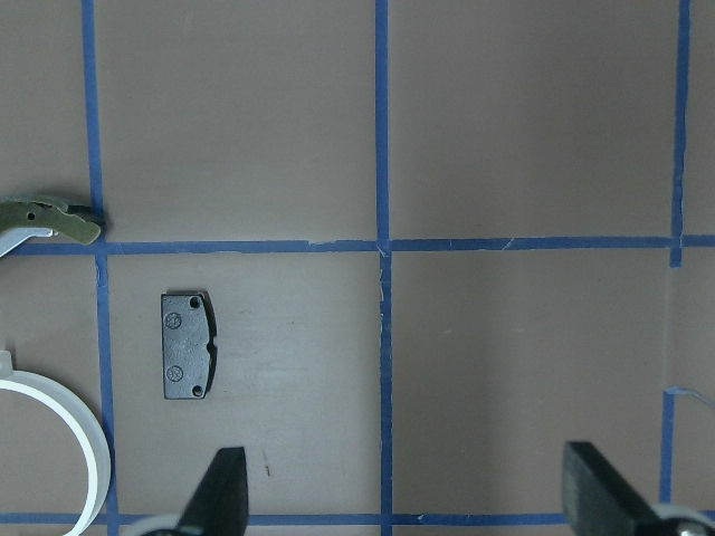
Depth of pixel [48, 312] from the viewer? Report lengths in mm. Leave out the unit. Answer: 441
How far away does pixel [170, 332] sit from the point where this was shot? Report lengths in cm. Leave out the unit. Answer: 42.8
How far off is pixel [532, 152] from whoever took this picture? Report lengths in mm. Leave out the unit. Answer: 425
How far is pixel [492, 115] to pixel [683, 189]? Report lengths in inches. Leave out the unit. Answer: 6.7
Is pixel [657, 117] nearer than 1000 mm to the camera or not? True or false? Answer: True.
